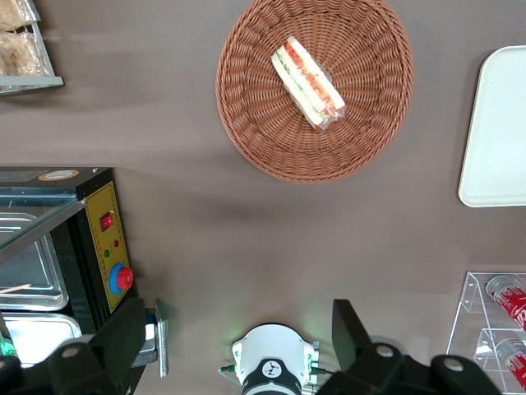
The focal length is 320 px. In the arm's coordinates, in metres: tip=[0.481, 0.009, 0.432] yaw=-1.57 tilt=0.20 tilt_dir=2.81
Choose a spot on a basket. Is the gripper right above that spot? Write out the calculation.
Basket: at (246, 123)
Going straight down, the gripper lands at: (272, 149)
Gap right in the image ≈ -0.042 m
Gap up in the image ≈ 0.043 m
Image right, in the arm's axes = (cos(yaw), sin(yaw)) = (cos(-1.57), sin(-1.57)) = (0.001, -1.000)
Image up, in the arm's axes = (-sin(yaw), cos(yaw)) = (1.000, 0.001)
Move = gap right * image right + gap up * image up = -0.042 * (0.001, -1.000) + 0.043 * (1.000, 0.001) = (0.043, 0.042) m
Target = tip + move = (0.481, 0.009) + (0.043, 0.042) = (0.524, 0.051) m
Distance to move = sqrt(0.043^2 + 0.042^2) = 0.060 m
Lined up (within 0.02 m)? 0.060 >= 0.02, so no
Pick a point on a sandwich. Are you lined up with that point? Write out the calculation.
Sandwich: at (308, 81)
Going straight down, the gripper lands at: (272, 149)
Gap right in the image ≈ 0.053 m
Gap up in the image ≈ 0.108 m
Image right, in the arm's axes = (cos(yaw), sin(yaw)) = (cos(-1.57), sin(-1.57)) = (0.001, -1.000)
Image up, in the arm's axes = (-sin(yaw), cos(yaw)) = (1.000, 0.001)
Move = gap right * image right + gap up * image up = 0.053 * (0.001, -1.000) + 0.108 * (1.000, 0.001) = (0.108, -0.053) m
Target = tip + move = (0.481, 0.009) + (0.108, -0.053) = (0.589, -0.044) m
Distance to move = sqrt(0.108^2 + (-0.053)^2) = 0.120 m
Lined up (within 0.02 m)? 0.120 >= 0.02, so no
